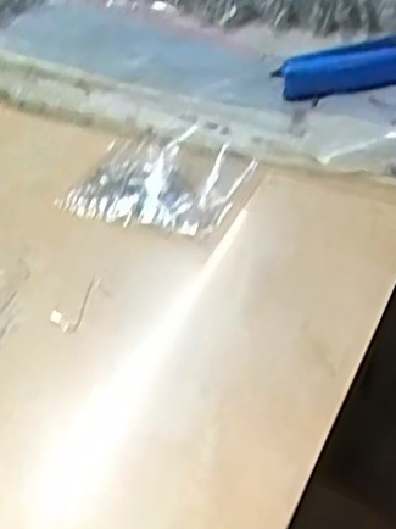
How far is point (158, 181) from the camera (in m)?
0.509
